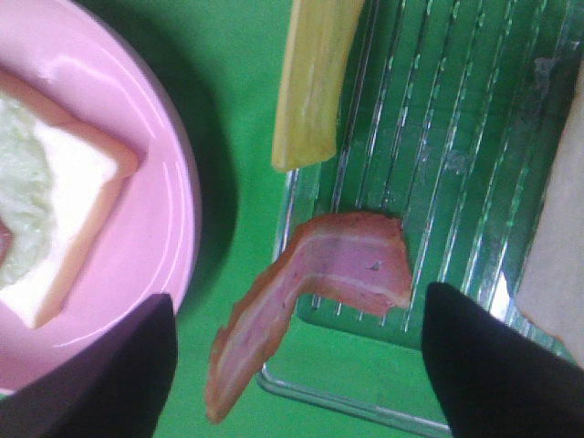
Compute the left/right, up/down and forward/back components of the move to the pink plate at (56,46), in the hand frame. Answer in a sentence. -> To touch the pink plate, the robot must shift its gripper 4.4 inches left, 2.5 inches up and 5.5 inches forward.
